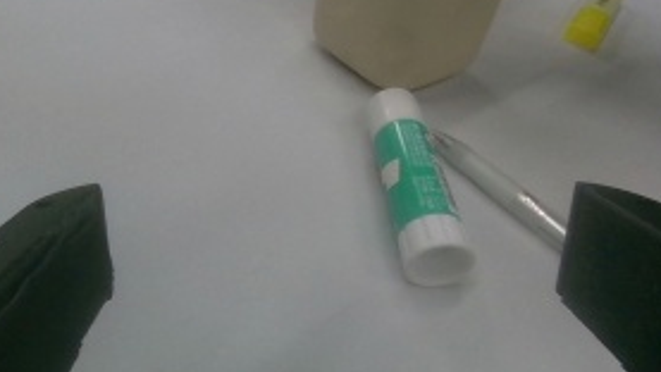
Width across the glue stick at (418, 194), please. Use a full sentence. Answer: The real width of the glue stick at (418, 194) is roughly 23 mm.
